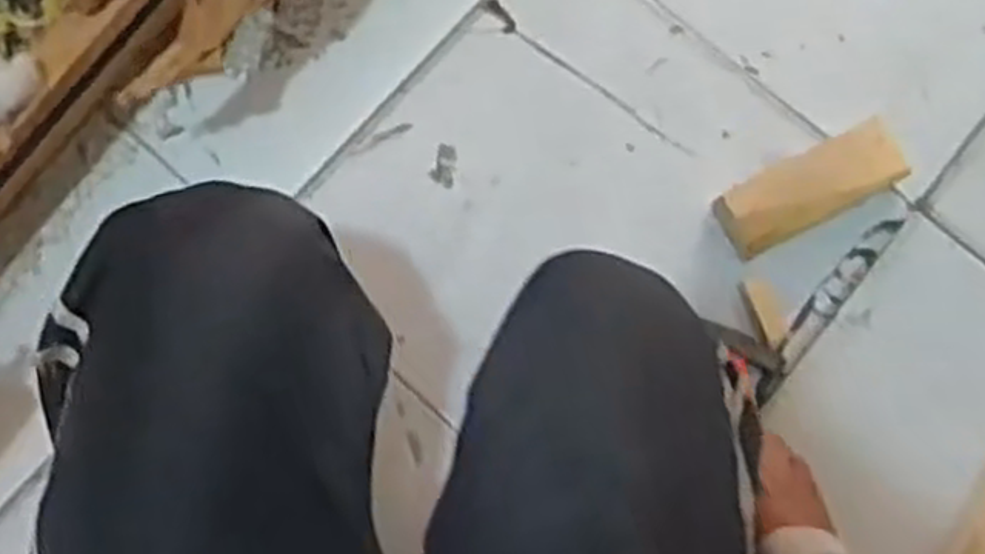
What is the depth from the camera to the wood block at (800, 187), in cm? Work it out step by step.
Edge pixels: (722, 230), (897, 143)
Physical size across the line of sight ~ 16.4 cm
Apparent size = sqrt((897 - 722)**2 + (230 - 143)**2) = 195 px
Focal length ~ 1130 px
Depth = focal length * physical size / apparent size = 1130 * 16.4 / 195 = 95.0 cm
